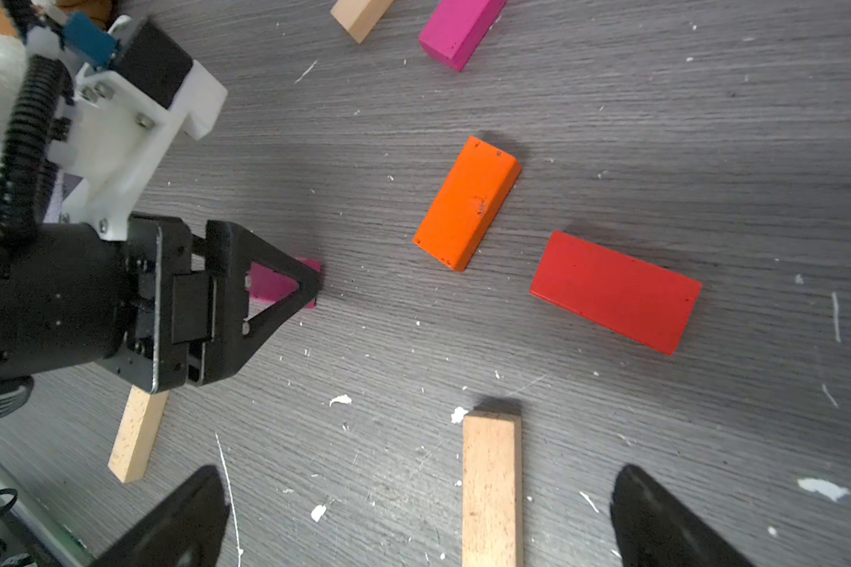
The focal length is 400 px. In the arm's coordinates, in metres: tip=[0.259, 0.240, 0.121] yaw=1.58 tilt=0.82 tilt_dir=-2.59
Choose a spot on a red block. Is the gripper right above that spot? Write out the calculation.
Red block: pixel (616, 291)
Where the gripper would land: (540, 417)
Error right in the picture ≈ 0.037 m
Error up in the picture ≈ 0.052 m
Picture right, in the arm's axes = (cos(yaw), sin(yaw)) = (cos(1.58), sin(1.58)) = (-0.009, 1.000)
Picture up, in the arm's axes = (-sin(yaw), cos(yaw)) = (-1.000, -0.009)
Move = error right × picture right + error up × picture up = 0.037 × (-0.009, 1.000) + 0.052 × (-1.000, -0.009) = (-0.052, 0.037) m
New position = tip + move = (0.259, 0.240) + (-0.052, 0.037) = (0.207, 0.277) m
Length of the move = √((-0.052)² + 0.037²) = 0.064 m
Lined up (within 0.02 m)? 0.064 ≥ 0.02, so no
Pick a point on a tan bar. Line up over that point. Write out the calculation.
Tan bar: pixel (492, 507)
Where the gripper would land: (540, 417)
Error right in the picture ≈ -0.018 m
Error up in the picture ≈ -0.034 m
Picture right, in the arm's axes = (cos(yaw), sin(yaw)) = (cos(1.58), sin(1.58)) = (-0.009, 1.000)
Picture up, in the arm's axes = (-sin(yaw), cos(yaw)) = (-1.000, -0.009)
Move = error right × picture right + error up × picture up = -0.018 × (-0.009, 1.000) + (-0.034) × (-1.000, -0.009) = (0.034, -0.018) m
New position = tip + move = (0.259, 0.240) + (0.034, -0.018) = (0.293, 0.222) m
Length of the move = √(0.034² + (-0.018)²) = 0.038 m
Lined up to begin with (within 0.02 m)? 0.038 ≥ 0.02, so no
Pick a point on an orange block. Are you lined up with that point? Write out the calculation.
Orange block: pixel (467, 200)
Where the gripper would land: (540, 417)
Error right in the picture ≈ -0.027 m
Error up in the picture ≈ 0.097 m
Picture right, in the arm's axes = (cos(yaw), sin(yaw)) = (cos(1.58), sin(1.58)) = (-0.009, 1.000)
Picture up, in the arm's axes = (-sin(yaw), cos(yaw)) = (-1.000, -0.009)
Move = error right × picture right + error up × picture up = -0.027 × (-0.009, 1.000) + 0.097 × (-1.000, -0.009) = (-0.097, -0.028) m
New position = tip + move = (0.259, 0.240) + (-0.097, -0.028) = (0.162, 0.212) m
Length of the move = √((-0.097)² + (-0.028)²) = 0.101 m
Lined up (within 0.02 m)? 0.101 ≥ 0.02, so no
